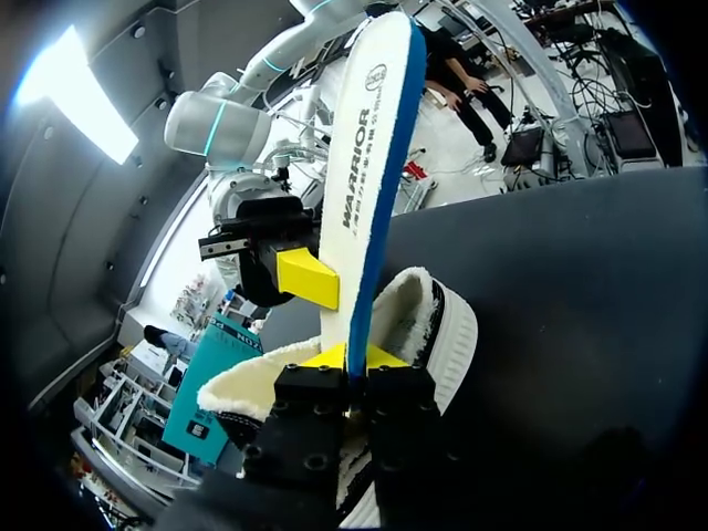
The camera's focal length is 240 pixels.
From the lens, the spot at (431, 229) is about 25.4 centimetres away.
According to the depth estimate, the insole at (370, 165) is 7.3 centimetres from the camera.
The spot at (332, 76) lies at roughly 451.0 centimetres from the camera.
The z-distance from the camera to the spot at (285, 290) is 13.9 centimetres.
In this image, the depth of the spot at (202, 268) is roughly 387.7 centimetres.
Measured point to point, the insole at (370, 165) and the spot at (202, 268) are 485.0 centimetres apart.
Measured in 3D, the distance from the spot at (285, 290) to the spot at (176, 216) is 477.4 centimetres.
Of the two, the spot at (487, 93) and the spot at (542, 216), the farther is the spot at (487, 93).
